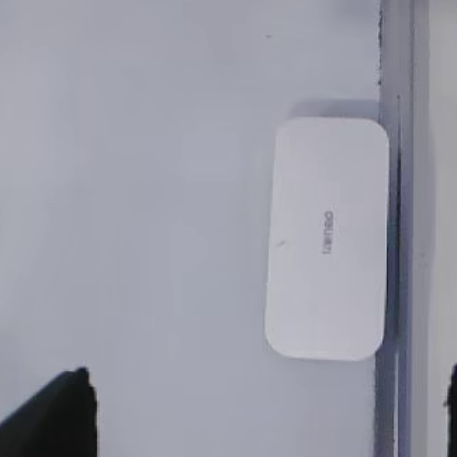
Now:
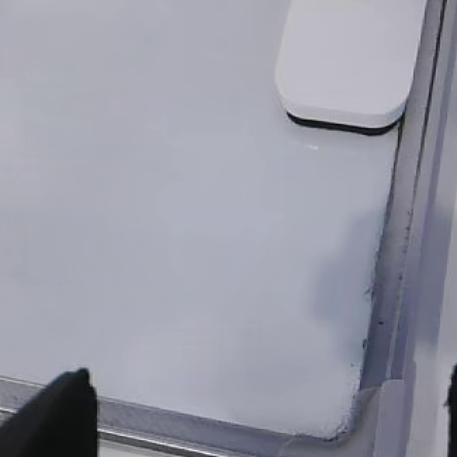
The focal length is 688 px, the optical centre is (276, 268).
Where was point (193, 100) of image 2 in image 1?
[194, 335]
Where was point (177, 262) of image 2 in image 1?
out of view
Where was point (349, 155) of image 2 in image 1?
[336, 375]
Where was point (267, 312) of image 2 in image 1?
out of view
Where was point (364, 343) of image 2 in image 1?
out of view
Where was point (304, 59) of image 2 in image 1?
[289, 317]
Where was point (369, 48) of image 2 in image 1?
[342, 301]
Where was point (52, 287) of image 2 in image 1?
out of view
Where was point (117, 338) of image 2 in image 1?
out of view
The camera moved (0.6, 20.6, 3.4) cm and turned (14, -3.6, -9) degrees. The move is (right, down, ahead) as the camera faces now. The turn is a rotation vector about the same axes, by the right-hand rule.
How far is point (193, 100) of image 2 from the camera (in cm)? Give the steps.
In image 1: (194, 335)
Lens distortion: small
With the camera's turn undone = (194, 335) rotated by (-14, 3.6, 9) degrees = (211, 500)
Disparity in y = 500 − 100 = 400 px
Pixels from centre = 500 − 268 = 232 px
Depth = (focal length × move down − pixels from centre × move ahead) ÷ disparity = (688 × 20.6 − 232 × 3.4) ÷ 400 = (14172.8 − 788.8) ÷ 400 = 13384 ÷ 400 = 33.5 cm
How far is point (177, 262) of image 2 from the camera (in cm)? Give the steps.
In image 1: out of view, so can't triangulate
Depth by eye ≈ 30.1 cm
